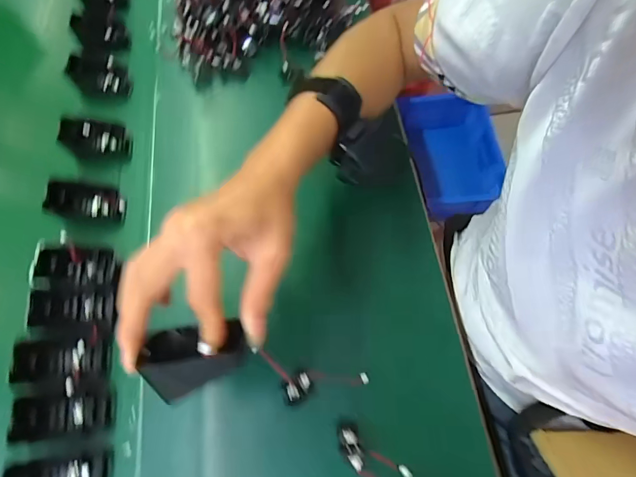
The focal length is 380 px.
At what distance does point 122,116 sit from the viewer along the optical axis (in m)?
0.48

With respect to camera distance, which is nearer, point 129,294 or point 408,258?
point 129,294

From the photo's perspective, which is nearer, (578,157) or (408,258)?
(578,157)

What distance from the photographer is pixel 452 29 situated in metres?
0.30

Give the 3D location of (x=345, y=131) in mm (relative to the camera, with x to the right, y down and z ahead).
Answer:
(23, -93, 327)

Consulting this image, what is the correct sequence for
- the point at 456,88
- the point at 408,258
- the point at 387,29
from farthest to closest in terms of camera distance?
the point at 408,258 → the point at 387,29 → the point at 456,88

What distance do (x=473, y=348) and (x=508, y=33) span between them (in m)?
0.33

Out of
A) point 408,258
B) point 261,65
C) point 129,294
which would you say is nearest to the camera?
point 129,294

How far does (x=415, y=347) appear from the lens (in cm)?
40.6

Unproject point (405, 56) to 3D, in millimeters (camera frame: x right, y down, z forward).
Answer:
(88, -185, 385)

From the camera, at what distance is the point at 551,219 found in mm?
293

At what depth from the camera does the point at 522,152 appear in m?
0.29

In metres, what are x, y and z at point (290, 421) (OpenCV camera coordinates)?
(-0.027, 0.180, 0.367)

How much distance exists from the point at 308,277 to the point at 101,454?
9.77 inches

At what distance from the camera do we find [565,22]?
214 millimetres

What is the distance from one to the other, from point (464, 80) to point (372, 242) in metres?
0.18

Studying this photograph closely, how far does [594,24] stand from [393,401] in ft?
1.11

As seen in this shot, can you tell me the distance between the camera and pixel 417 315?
41.2cm

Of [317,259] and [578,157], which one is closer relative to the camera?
[578,157]

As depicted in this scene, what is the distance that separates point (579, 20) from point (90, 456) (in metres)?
0.47

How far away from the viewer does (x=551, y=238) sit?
0.996 feet

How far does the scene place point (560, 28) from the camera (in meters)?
0.22

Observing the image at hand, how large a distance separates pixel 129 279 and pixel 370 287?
9.99 inches
